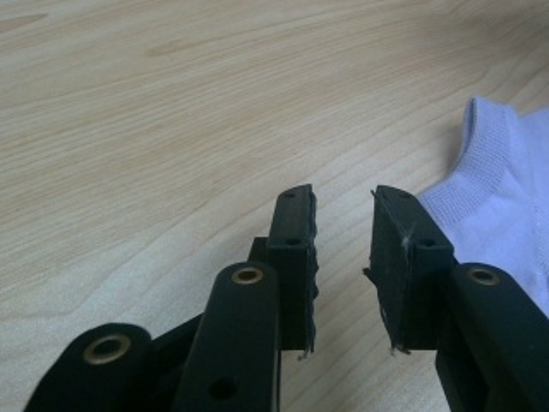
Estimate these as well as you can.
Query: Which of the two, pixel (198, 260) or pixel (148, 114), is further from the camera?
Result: pixel (148, 114)
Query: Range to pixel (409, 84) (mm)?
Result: 184 millimetres
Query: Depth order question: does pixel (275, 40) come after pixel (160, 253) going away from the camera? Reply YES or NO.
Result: YES
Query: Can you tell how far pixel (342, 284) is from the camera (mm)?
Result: 133 millimetres
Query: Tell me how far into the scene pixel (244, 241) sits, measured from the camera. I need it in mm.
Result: 141 millimetres
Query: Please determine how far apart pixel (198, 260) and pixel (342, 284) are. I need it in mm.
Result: 53 millimetres
